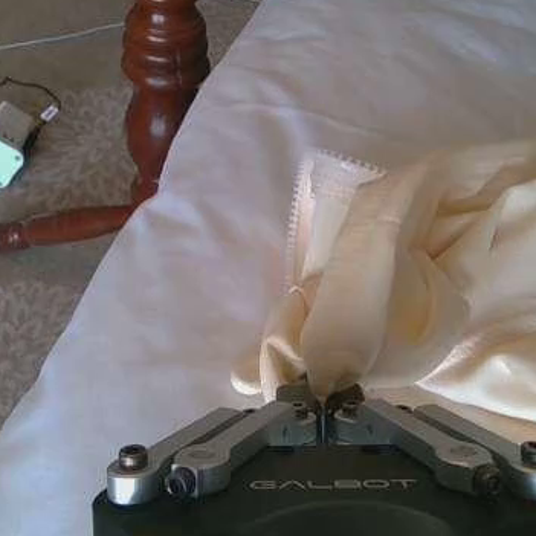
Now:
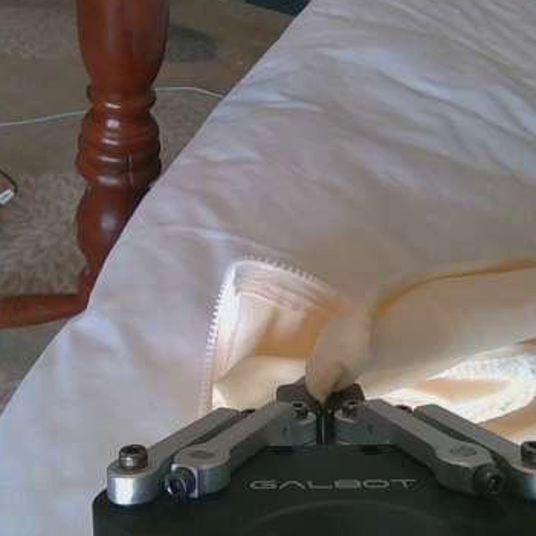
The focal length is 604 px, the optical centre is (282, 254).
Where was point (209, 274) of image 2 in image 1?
[286, 150]
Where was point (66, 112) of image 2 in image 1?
[103, 25]
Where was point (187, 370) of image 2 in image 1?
[271, 248]
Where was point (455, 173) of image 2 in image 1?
out of view
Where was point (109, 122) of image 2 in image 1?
[154, 18]
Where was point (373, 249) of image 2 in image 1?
[457, 125]
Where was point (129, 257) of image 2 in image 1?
[197, 138]
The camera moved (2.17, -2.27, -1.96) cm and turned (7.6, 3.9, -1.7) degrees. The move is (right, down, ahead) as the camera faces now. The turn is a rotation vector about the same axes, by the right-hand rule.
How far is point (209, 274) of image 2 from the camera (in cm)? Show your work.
Same point in image 1: (286, 150)
Lens distortion: small
Corrected for the turn = (286, 150) rotated by (-7.6, -3.9, 1.7) degrees = (247, 231)
Parallax in y = 231 - 274 = -43 px
Pixels from centre = 231 - 254 = -23 px
Depth = (focal length × move down - pixels from centre × move ahead) / parallax = (604 × (-2.27) - (-23) × (-1.96)) / (-43) = (-1371.08 - 45.08) / (-43) = -1416.16 / (-43) = 32.9 cm
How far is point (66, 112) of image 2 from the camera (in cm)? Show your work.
Same point in image 1: (103, 25)
Lens distortion: small
Corrected for the turn = (103, 25) rotated by (-7.6, -3.9, 1.7) degrees = (71, 103)
Parallax in y = 103 - 112 = -9 px, too small to triangulate
Depth by eye ≈ 166.4 cm
